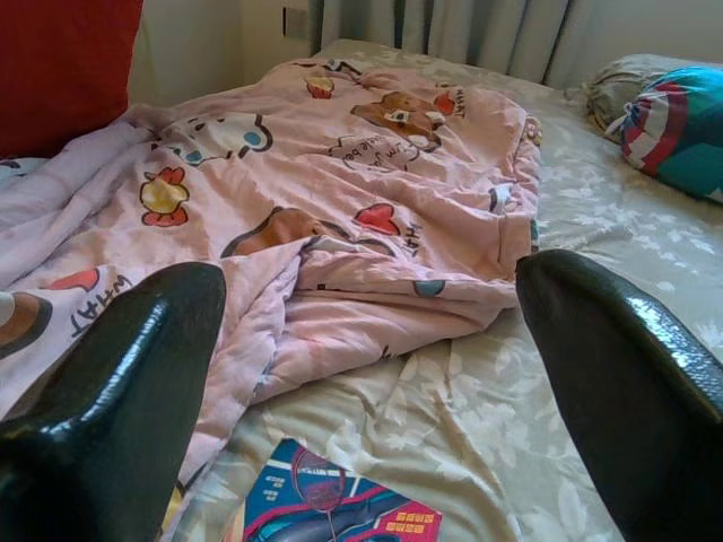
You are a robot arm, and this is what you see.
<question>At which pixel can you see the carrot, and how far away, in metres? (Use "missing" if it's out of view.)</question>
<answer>missing</answer>
<question>Check which of pixel 271,347 and pixel 490,328 is farther from the camera. Answer in a sentence.</question>
<answer>Of pixel 271,347 and pixel 490,328, the more distant from the viewpoint is pixel 490,328.</answer>
<question>How much deeper does pixel 210,239 sit in the image than pixel 476,411? Answer in a sentence.</question>
<answer>Depth-wise, pixel 210,239 exceeds pixel 476,411 by 0.096 m.</answer>
<question>At which pixel can you see the magazine, and how far away, in metres? (Use "missing" if it's out of view.)</question>
<answer>339,514, 0.349 m</answer>
